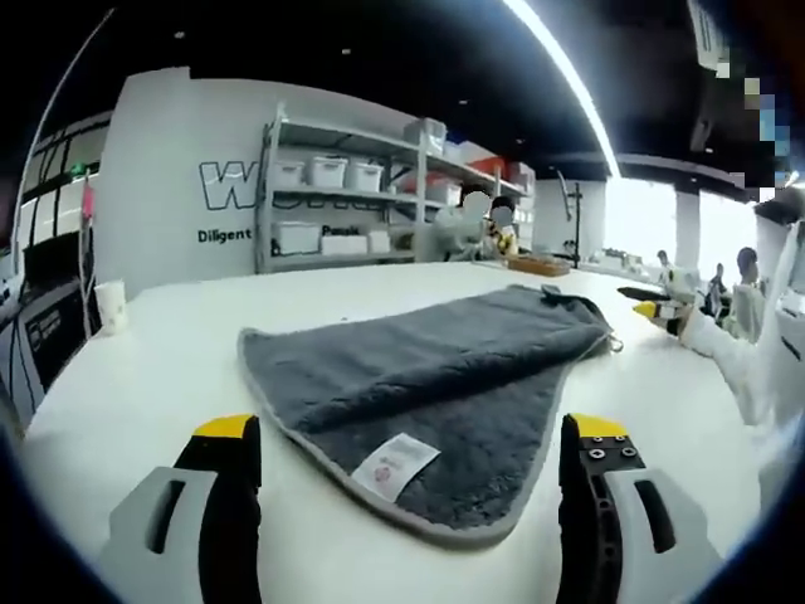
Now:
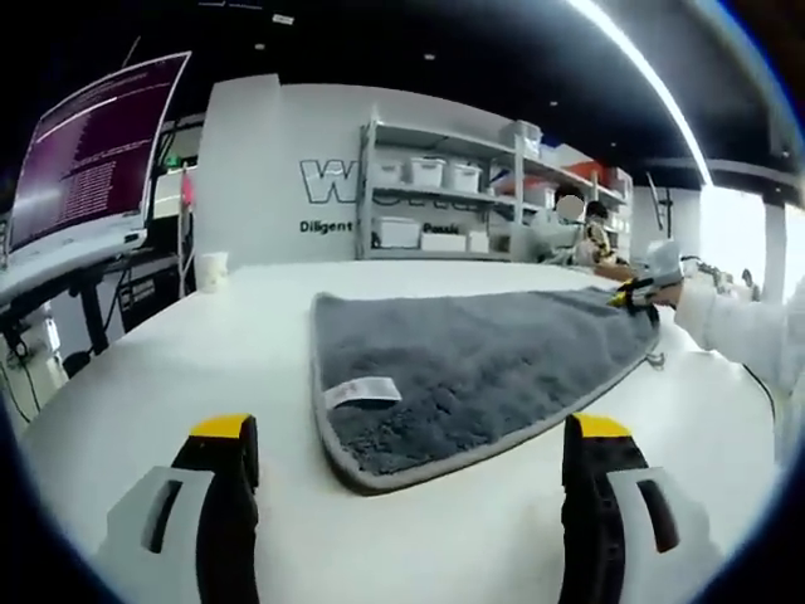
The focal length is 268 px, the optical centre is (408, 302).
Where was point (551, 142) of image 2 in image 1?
[455, 139]
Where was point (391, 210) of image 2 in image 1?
[291, 214]
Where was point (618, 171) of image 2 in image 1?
[520, 166]
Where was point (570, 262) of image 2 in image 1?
[478, 257]
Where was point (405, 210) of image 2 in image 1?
[304, 213]
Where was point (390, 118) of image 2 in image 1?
[295, 116]
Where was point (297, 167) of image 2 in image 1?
[196, 171]
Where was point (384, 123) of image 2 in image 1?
[289, 121]
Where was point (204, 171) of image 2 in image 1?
[106, 179]
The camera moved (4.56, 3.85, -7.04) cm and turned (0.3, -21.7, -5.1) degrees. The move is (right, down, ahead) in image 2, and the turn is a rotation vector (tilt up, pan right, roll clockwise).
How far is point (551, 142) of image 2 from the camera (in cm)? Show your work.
Same point in image 1: (455, 139)
Lens distortion: too large to triangulate
Depth ≈ 323.2 cm
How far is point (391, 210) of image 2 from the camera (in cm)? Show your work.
Same point in image 1: (291, 214)
Lens distortion: too large to triangulate
Depth ≈ 268.7 cm
